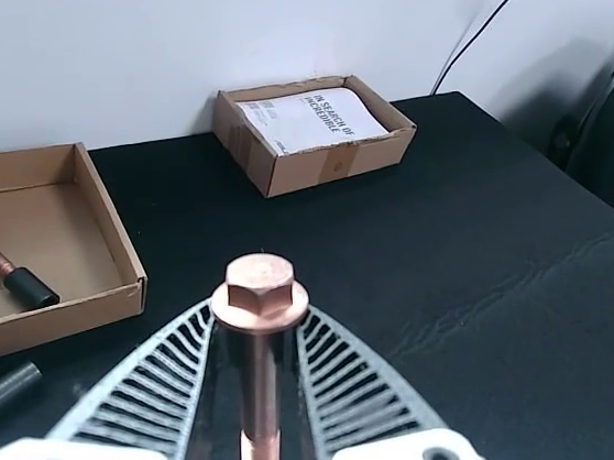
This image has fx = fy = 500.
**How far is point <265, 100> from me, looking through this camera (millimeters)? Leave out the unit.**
677

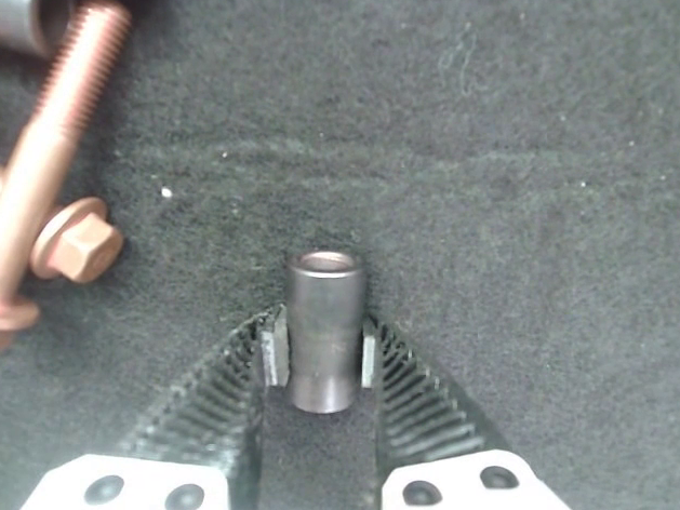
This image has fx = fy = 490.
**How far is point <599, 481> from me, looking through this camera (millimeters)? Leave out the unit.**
132

